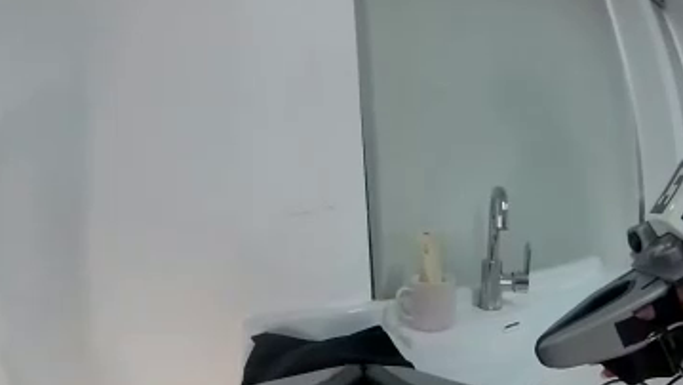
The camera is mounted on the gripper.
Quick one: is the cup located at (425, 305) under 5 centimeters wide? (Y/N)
N
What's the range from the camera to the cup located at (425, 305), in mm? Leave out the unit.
503
